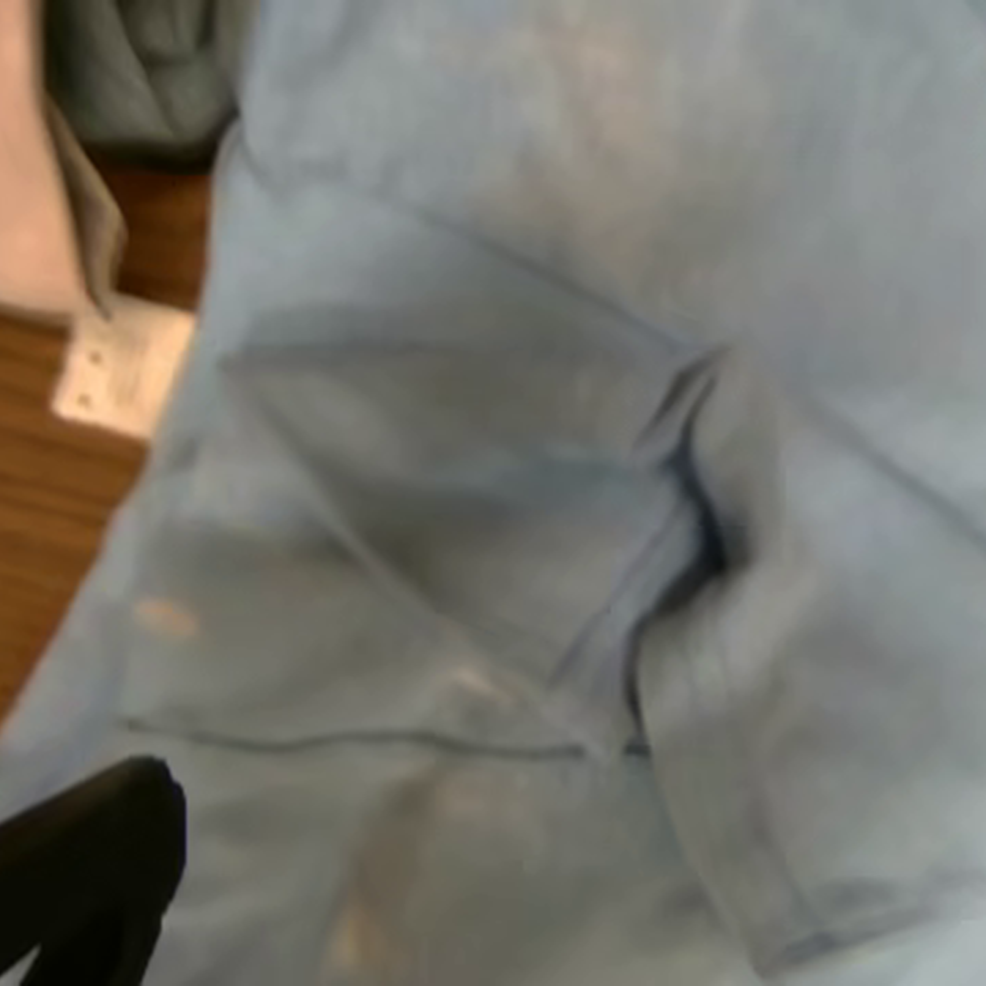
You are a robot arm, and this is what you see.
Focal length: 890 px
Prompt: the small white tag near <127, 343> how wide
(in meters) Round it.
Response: 0.02

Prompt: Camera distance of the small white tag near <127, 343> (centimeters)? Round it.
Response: 18

